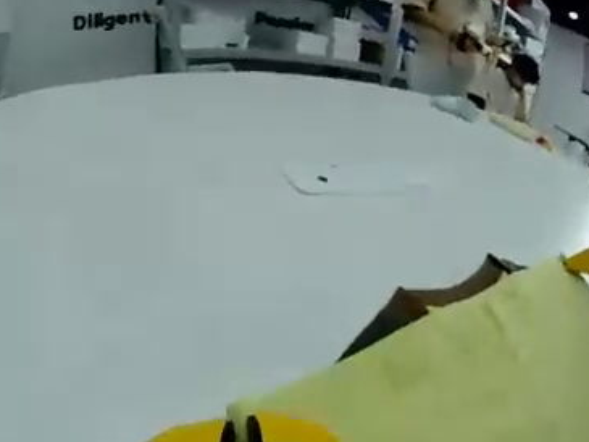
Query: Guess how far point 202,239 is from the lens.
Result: ~21.3 centimeters
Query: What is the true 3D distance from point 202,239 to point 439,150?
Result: ~42.7 centimeters
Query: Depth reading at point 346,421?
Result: ~11.7 centimeters
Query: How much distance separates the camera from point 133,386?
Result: ~12.0 centimeters
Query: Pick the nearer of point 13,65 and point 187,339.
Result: Point 187,339
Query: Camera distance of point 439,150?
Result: ~50.1 centimeters
